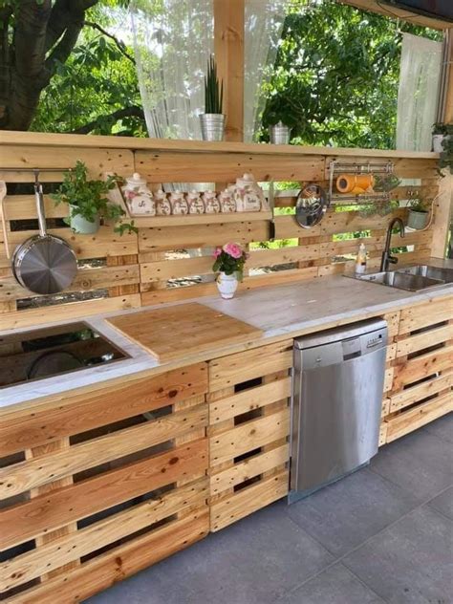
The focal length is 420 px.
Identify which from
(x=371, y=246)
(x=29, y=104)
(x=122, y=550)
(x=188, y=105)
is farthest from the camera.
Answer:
(x=371, y=246)

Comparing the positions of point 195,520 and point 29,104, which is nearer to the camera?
point 195,520

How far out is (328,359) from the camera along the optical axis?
1812mm

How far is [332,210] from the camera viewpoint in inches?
102

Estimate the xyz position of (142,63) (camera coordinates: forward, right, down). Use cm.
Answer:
(187, -38, -108)

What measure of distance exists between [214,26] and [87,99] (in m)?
1.39

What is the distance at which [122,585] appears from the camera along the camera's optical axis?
5.26 ft

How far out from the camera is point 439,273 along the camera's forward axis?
291 centimetres

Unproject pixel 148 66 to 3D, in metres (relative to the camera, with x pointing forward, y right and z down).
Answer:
(1.88, -0.35, -1.06)

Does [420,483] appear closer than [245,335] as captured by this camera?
No

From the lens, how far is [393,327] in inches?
84.6

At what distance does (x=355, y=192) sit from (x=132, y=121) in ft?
5.11

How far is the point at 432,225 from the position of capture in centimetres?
319

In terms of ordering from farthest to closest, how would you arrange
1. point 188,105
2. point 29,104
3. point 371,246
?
1. point 371,246
2. point 29,104
3. point 188,105

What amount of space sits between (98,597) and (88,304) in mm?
1150

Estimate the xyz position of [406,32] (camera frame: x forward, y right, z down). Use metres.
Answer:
(3.23, 1.40, -2.10)

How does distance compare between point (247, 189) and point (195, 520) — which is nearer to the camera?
point (195, 520)

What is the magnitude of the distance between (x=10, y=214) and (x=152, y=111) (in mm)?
803

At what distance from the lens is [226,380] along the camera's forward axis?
1633mm

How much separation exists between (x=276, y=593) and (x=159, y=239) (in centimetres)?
154

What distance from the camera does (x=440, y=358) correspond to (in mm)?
2486

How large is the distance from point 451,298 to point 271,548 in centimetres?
168

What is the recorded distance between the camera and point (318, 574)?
1.64 m
